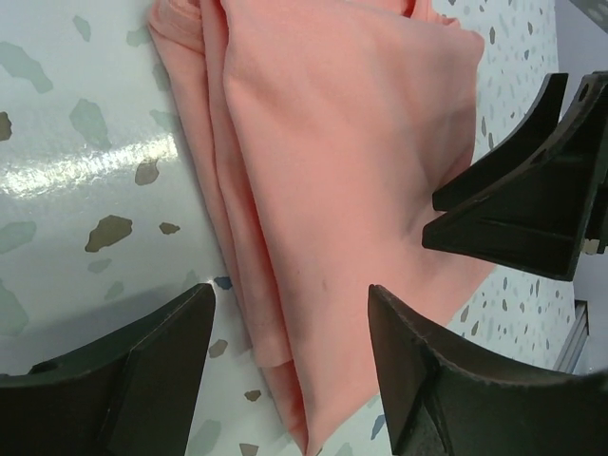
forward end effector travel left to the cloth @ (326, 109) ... 9 centimetres
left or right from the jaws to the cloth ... right
